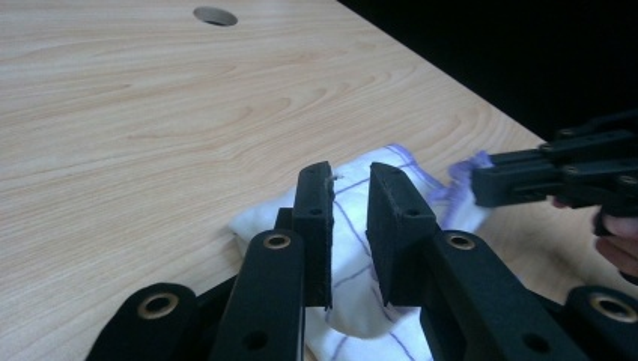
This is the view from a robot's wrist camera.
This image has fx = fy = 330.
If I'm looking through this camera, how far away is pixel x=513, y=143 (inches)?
14.8 inches

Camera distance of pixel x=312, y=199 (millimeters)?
80 millimeters

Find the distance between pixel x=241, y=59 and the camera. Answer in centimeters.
33.2 centimeters

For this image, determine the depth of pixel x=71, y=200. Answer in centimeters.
17.8 centimeters

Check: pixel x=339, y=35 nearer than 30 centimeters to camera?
no

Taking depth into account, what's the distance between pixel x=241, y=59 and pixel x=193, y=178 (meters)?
0.171 meters

